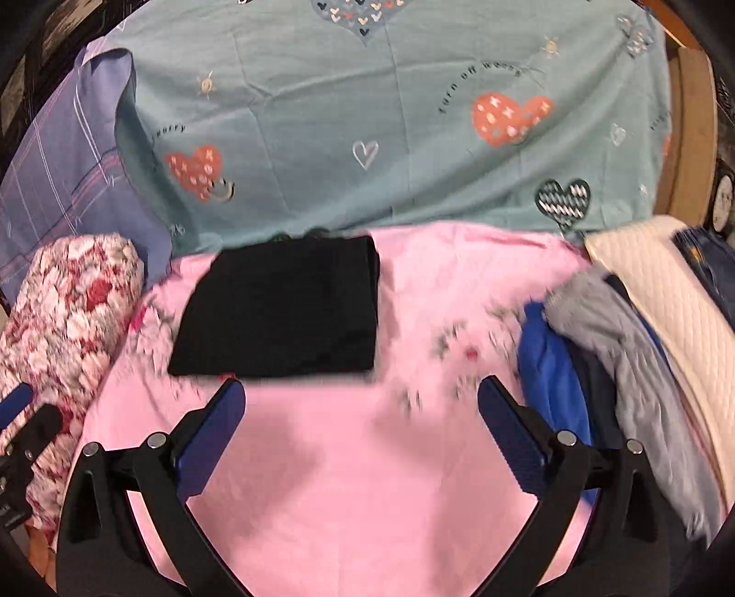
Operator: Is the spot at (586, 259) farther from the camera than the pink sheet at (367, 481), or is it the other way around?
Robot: the spot at (586, 259)
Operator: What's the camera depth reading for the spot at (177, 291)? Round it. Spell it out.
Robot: forty-nine centimetres
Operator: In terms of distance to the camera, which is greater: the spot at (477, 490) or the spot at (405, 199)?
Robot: the spot at (405, 199)
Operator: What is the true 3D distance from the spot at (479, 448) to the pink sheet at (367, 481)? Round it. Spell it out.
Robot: thirteen centimetres
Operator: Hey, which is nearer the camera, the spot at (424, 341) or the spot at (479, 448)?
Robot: the spot at (479, 448)
